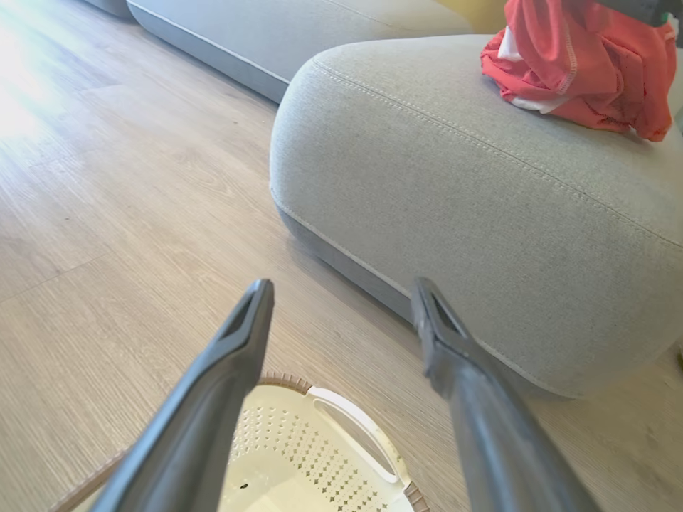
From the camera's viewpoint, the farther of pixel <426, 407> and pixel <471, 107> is pixel <426, 407>.
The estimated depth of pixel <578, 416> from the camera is 54 cm.
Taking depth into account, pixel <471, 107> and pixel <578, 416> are 51 cm apart.
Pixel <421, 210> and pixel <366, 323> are 25 cm apart.
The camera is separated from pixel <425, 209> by 41 cm.
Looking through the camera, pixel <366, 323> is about 58 cm away.
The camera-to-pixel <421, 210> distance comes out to 41 cm.
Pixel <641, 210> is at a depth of 31 cm.
